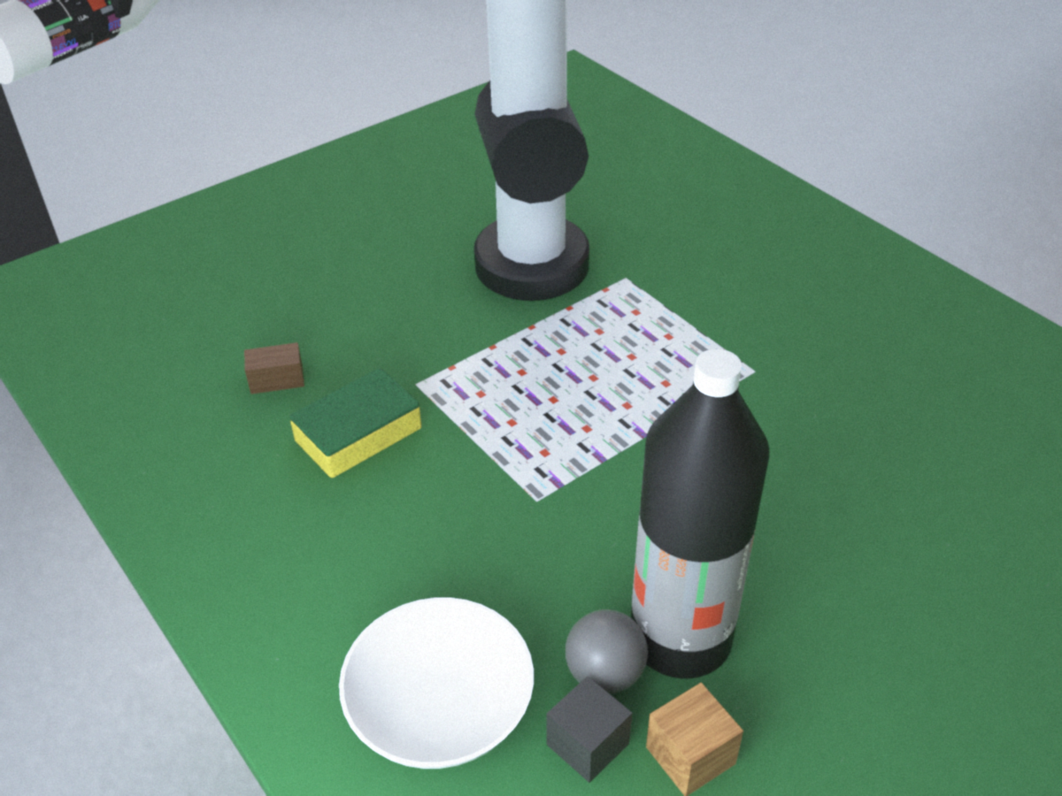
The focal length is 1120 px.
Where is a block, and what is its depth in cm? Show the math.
Location: (693, 738)
Opposite edges: (667, 704), (720, 772)
Size in the image = sqrt((720 - 667)^2 + (772 - 704)^2) = 86 px
Real size ≈ 6.6 cm
Depth = focal length * real size / size in the image = 1120 * 6.6 / 86 = 86.0 cm
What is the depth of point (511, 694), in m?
0.898
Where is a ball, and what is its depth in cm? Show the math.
Location: (606, 650)
Opposite edges: (568, 635), (645, 663)
Size in the image = sqrt((645 - 568)^2 + (663 - 635)^2) = 82 px
Real size ≈ 6.5 cm
Depth = focal length * real size / size in the image = 1120 * 6.5 / 82 = 88.8 cm
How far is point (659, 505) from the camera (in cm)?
80.3
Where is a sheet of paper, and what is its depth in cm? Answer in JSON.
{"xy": [573, 386], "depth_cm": 118.8}
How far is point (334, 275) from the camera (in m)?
1.333
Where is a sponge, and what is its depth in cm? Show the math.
Location: (356, 422)
Opposite edges: (304, 449), (407, 392)
Size in the image = sqrt((407 - 304)^2 + (449 - 392)^2) = 118 px
Real size ≈ 11.6 cm
Depth = focal length * real size / size in the image = 1120 * 11.6 / 118 = 110.1 cm
